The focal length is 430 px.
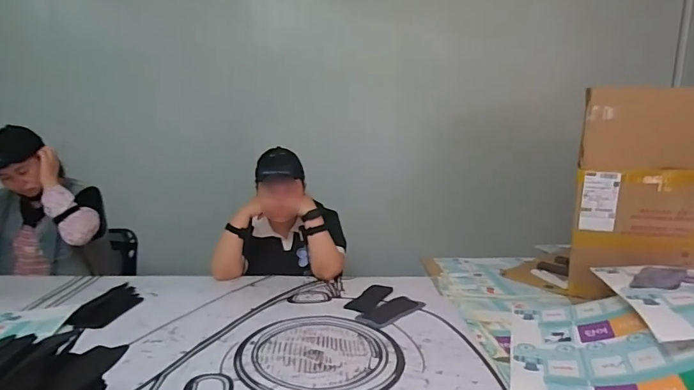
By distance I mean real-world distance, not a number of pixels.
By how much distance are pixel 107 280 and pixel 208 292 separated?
392 mm

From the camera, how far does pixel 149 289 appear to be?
1404mm

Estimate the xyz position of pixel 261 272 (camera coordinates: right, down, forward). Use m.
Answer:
(-0.333, 0.303, 1.661)

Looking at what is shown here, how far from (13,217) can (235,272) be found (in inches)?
37.99

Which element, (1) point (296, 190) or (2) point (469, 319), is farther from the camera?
(1) point (296, 190)

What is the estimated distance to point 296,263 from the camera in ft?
5.62

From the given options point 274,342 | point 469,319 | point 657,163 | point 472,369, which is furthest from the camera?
point 657,163

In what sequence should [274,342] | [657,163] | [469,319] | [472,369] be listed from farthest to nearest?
1. [657,163]
2. [469,319]
3. [274,342]
4. [472,369]

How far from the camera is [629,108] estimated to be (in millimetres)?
1323

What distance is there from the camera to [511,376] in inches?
36.21

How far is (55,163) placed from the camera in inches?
65.34

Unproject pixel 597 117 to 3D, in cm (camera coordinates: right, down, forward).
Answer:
(79.3, -24.5, 134.4)

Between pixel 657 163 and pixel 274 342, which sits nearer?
pixel 274 342

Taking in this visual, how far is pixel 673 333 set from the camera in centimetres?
84.6

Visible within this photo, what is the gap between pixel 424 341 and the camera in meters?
1.08

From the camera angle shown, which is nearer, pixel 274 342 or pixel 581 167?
pixel 274 342

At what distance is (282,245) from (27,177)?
0.99 meters

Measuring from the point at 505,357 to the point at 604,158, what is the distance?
29.77 inches

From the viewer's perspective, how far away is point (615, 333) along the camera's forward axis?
102.1 centimetres

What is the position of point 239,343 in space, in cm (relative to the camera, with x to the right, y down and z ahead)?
(-27.0, 37.3, 106.8)

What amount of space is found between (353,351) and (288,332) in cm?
20.0

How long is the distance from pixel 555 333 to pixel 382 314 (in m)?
0.46

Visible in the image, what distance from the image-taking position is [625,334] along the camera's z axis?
1.00 m
